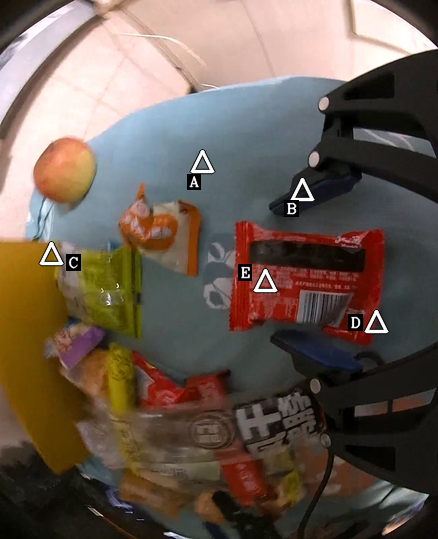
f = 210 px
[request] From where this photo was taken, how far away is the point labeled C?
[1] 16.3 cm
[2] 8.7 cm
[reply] [1]
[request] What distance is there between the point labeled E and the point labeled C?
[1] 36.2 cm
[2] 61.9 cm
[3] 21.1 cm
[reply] [3]
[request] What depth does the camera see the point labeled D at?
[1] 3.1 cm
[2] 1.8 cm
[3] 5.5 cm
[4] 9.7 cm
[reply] [4]
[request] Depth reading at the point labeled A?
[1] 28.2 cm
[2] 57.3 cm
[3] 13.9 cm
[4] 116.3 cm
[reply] [3]
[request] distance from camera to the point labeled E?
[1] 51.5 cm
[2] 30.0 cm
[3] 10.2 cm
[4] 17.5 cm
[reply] [3]
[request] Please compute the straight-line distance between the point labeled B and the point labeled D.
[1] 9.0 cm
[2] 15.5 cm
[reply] [1]
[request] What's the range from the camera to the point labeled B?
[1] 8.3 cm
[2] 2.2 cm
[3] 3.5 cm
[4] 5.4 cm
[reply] [1]
